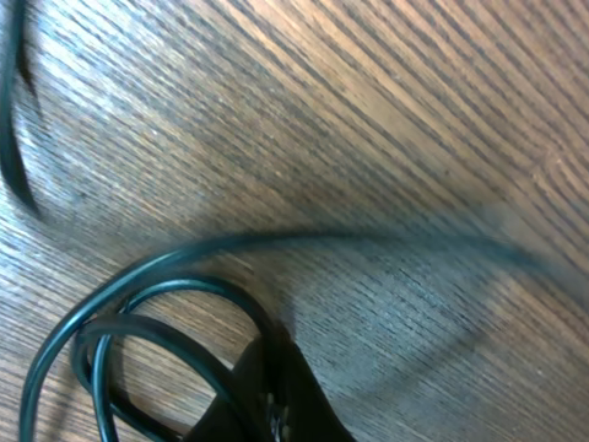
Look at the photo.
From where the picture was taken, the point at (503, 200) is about 9.2 centimetres away.
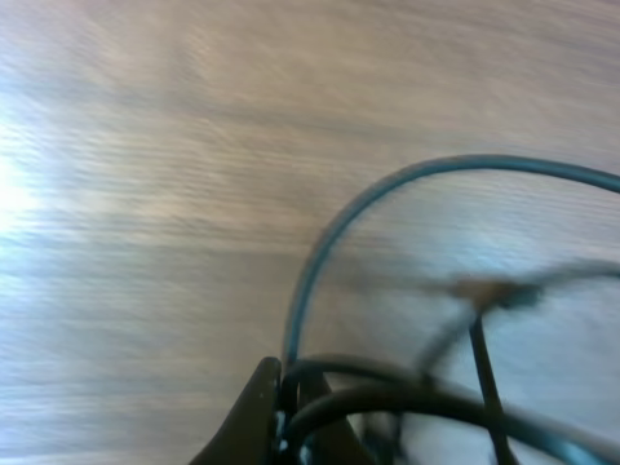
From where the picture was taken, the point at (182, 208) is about 16.4 centimetres away.
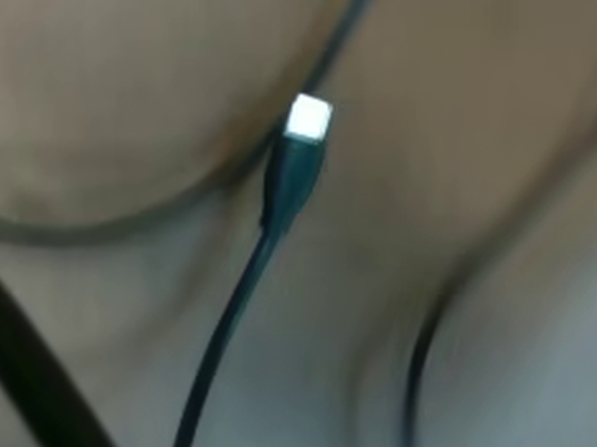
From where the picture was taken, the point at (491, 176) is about 21.5 centimetres away.
